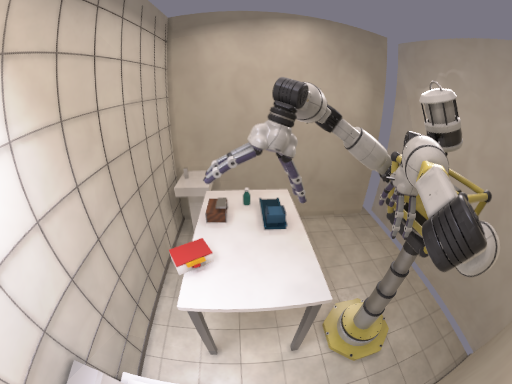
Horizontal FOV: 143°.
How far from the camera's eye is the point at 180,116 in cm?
206.2

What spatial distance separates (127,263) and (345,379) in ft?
5.75

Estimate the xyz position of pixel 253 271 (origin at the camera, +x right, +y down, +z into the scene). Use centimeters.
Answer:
(-1.2, 39.7, 97.3)

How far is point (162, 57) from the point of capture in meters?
1.62

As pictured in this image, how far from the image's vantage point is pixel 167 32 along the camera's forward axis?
158.8 centimetres

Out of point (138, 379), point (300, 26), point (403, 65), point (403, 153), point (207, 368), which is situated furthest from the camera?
point (403, 65)

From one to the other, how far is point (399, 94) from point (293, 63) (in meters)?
1.49

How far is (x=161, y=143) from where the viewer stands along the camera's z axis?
6.126ft

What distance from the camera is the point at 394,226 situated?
2.156ft

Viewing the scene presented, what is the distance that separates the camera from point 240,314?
4.921ft

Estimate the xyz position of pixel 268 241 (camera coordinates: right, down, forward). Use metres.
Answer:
(0.073, 0.290, 1.177)

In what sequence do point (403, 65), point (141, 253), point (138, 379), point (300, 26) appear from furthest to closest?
1. point (403, 65)
2. point (300, 26)
3. point (141, 253)
4. point (138, 379)

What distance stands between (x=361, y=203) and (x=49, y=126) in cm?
336.2

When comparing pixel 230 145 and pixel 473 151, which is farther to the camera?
pixel 230 145

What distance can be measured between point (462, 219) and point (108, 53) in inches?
63.50

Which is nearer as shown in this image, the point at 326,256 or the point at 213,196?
the point at 213,196

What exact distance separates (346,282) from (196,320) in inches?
59.71

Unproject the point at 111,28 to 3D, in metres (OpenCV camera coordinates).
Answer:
(-0.879, -0.994, 0.738)

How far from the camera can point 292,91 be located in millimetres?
510

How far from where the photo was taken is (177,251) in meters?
0.98

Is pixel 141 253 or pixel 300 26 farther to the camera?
pixel 300 26

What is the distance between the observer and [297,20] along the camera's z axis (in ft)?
5.35

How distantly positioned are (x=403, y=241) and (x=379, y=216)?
2.091ft
